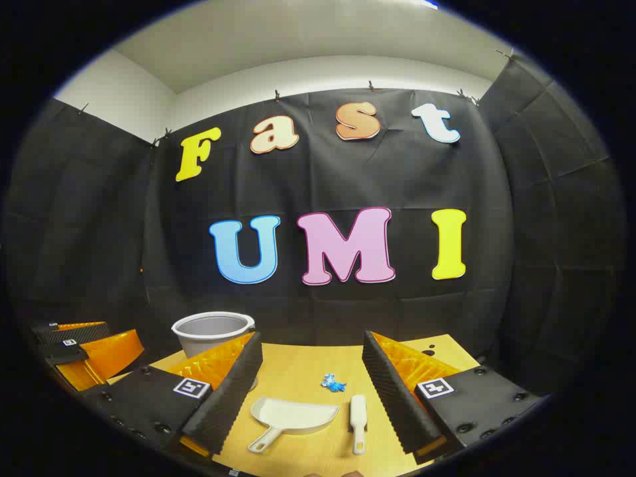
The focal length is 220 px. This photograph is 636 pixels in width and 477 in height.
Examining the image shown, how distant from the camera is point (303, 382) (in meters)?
0.474

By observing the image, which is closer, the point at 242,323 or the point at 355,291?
the point at 242,323

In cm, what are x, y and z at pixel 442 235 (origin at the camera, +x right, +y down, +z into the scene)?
(47.9, -1.6, 71.1)

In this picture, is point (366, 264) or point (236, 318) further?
point (366, 264)

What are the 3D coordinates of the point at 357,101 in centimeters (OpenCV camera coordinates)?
(19.4, -74.2, 79.4)

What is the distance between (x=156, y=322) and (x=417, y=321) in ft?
4.111

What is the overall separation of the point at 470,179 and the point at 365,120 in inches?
21.31

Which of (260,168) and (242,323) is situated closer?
(242,323)

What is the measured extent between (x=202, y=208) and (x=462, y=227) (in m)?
1.099

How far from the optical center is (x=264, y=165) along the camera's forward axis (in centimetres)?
80.7

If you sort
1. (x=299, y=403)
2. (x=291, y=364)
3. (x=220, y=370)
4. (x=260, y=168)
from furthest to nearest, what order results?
(x=260, y=168), (x=291, y=364), (x=299, y=403), (x=220, y=370)

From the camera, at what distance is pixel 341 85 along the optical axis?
85.8cm

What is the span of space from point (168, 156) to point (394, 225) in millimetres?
1216

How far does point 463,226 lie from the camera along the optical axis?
0.702 meters

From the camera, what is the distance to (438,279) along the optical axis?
0.704 m

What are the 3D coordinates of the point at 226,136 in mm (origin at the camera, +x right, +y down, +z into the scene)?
(-434, -558, 838)

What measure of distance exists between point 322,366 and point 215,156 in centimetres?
107.2

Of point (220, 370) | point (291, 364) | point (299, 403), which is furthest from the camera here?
point (291, 364)

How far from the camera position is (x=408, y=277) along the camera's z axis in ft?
2.356

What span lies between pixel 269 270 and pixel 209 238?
1.040 feet

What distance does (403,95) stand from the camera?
0.774 metres

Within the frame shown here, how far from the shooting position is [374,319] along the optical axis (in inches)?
28.50

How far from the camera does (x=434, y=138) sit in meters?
0.743
